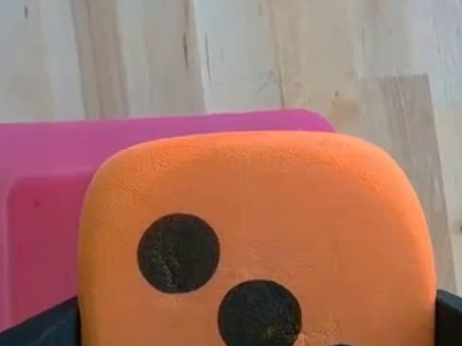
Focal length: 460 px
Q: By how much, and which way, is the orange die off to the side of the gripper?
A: Around 5 mm to the left.
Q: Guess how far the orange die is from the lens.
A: Looks like 88 mm.
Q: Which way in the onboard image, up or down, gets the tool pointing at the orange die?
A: Nudge it up.
